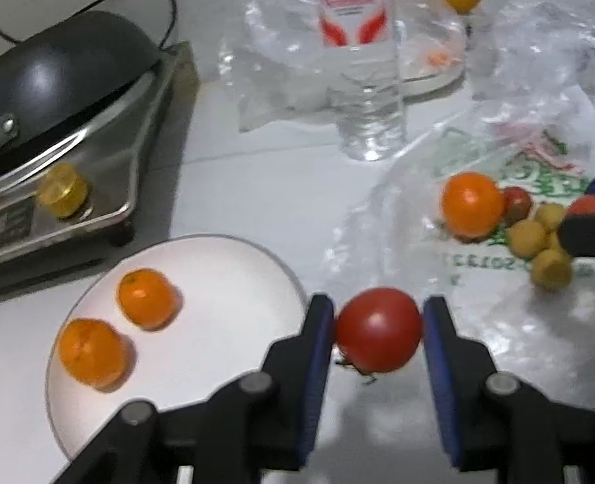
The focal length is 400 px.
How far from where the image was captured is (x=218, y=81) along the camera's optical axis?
60.7 cm

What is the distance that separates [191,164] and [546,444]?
41.8 cm

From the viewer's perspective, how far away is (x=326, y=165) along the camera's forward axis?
36.5 centimetres

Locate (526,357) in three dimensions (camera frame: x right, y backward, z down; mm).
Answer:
(121, -185, 66)

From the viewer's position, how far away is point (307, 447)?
0.075 meters

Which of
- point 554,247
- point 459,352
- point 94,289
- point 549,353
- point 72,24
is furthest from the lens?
point 72,24

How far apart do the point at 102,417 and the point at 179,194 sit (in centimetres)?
23.0

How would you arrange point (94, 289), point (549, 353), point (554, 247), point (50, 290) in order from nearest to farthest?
point (549, 353)
point (554, 247)
point (94, 289)
point (50, 290)

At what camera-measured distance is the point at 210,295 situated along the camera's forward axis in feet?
0.871

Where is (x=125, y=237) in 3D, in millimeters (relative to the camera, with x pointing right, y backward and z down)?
(-157, -339, -1)

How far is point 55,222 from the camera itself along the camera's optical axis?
272 mm

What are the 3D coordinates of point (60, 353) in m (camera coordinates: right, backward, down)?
(-0.146, -0.205, 0.069)

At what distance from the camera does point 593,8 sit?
56.0 centimetres

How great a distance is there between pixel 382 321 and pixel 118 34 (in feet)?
1.555

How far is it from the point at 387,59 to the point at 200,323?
0.244 metres

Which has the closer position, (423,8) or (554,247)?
(554,247)

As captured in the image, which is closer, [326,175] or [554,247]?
[554,247]

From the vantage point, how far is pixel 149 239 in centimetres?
34.1

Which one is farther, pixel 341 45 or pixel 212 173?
pixel 212 173

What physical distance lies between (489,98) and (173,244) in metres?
0.281

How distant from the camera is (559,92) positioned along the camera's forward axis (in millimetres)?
251

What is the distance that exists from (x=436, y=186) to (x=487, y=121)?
7.4 centimetres

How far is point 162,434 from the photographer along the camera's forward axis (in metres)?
0.073
